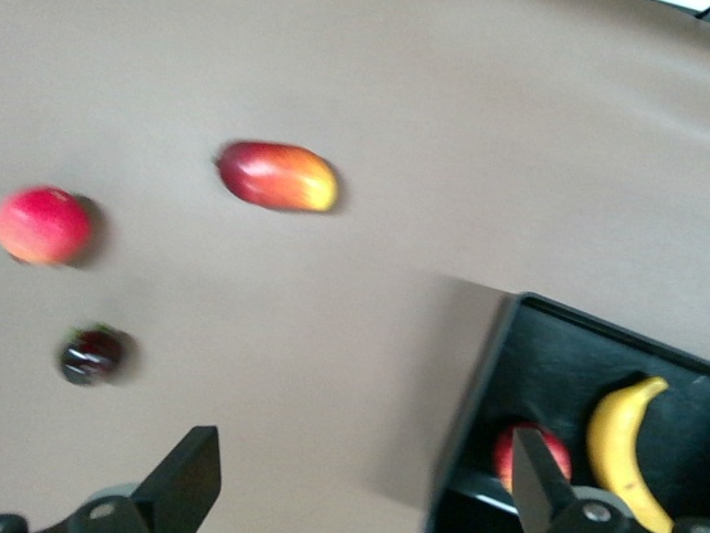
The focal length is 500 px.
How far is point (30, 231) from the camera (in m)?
0.481
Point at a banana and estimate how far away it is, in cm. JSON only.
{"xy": [623, 448], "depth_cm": 48.6}
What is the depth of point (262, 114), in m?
0.529
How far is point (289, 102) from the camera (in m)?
0.527
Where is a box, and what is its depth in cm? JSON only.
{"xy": [476, 460], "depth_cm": 53.6}
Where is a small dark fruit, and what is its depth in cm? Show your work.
Location: (94, 353)
Endpoints: (91, 330), (91, 384)
Apparent size = 384 - 330 = 54 px
Actual size: about 5.5 cm
Distance from the camera = focal length * actual size / apparent size = 500 * 5.5 / 54 = 50.9 cm
